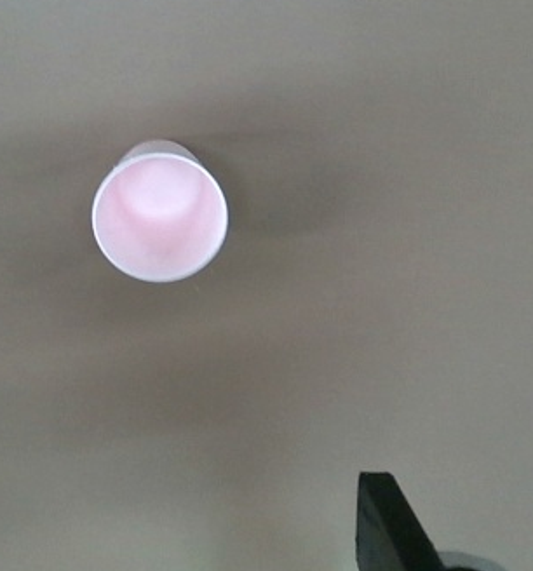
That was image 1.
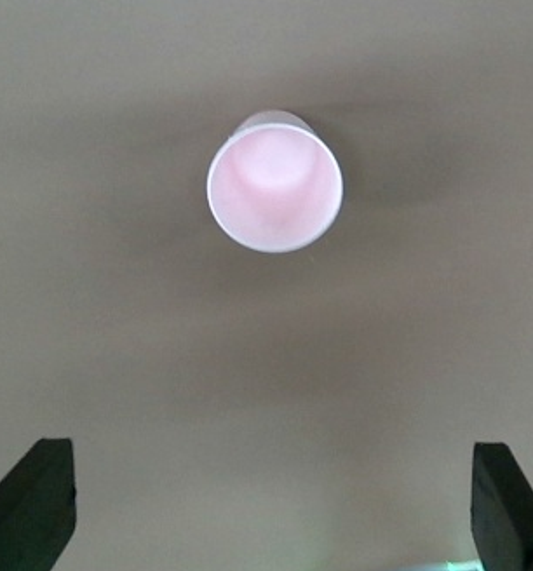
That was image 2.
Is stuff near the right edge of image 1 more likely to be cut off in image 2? yes
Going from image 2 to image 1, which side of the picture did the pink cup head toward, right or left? left
